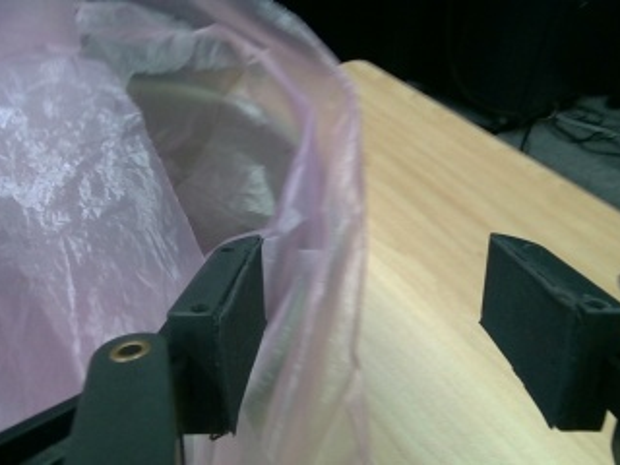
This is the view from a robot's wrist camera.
**Which lies at the greater depth: pixel (407, 37) or pixel (217, 279)?**
pixel (407, 37)

**How far into the scene is pixel (611, 173), counting from the camera? Give it in cm.**
154.7

**Which one's further back, pixel (560, 221) or pixel (407, 403)?**
pixel (560, 221)

**Does pixel (555, 41) appear deeper in the image than pixel (417, 260)? Answer yes or no.**
Yes.

**What is the distance between pixel (560, 221) and pixel (417, 260), measured point to point? Give it in cm.**
17.6

**Next, the distance between pixel (555, 41) and pixel (217, 279). Give it in cm.**
173.5

